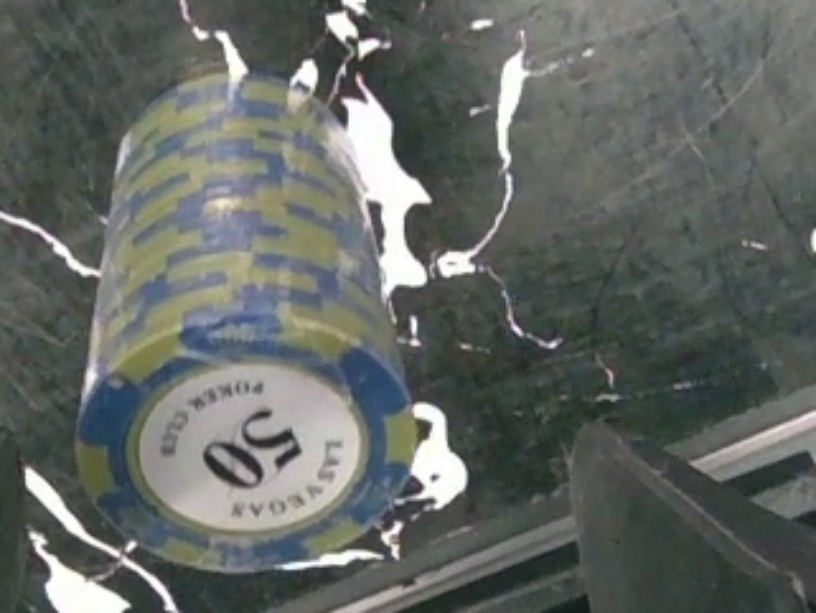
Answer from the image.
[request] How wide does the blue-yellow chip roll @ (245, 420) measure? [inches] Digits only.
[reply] 1.4
